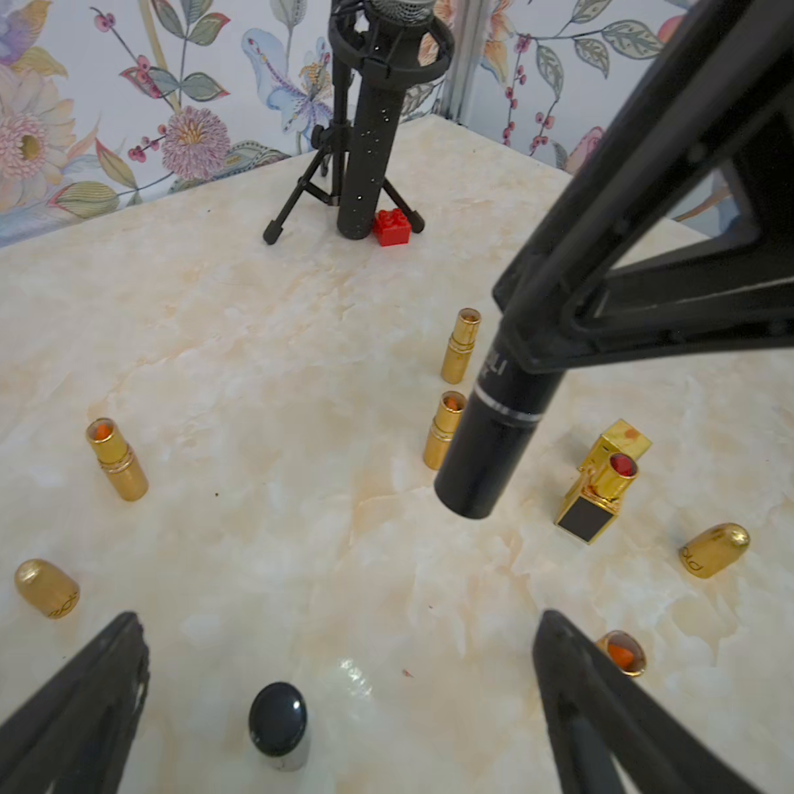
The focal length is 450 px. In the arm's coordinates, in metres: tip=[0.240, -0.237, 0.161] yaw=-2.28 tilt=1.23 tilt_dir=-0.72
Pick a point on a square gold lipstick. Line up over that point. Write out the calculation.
Square gold lipstick: at (599, 482)
Going straight down, the gripper lands at: (330, 745)
Offset right in the image ≈ 0.148 m
Offset up in the image ≈ 0.106 m
Image right, in the arm's axes = (cos(yaw), sin(yaw)) = (cos(-2.28), sin(-2.28)) = (-0.651, -0.759)
Image up, in the arm's axes = (-sin(yaw), cos(yaw)) = (0.759, -0.651)
Move = offset right · image right + offset up · image up = 0.148 · (-0.651, -0.759) + 0.106 · (0.759, -0.651) = (-0.016, -0.181) m
Goal = tip + move = (0.240, -0.237) + (-0.016, -0.181) = (0.224, -0.418) m
Length of the move = √((-0.016)² + (-0.181)²) = 0.182 m
Already lined up (within 0.02 m)? 0.182 ≥ 0.02, so no
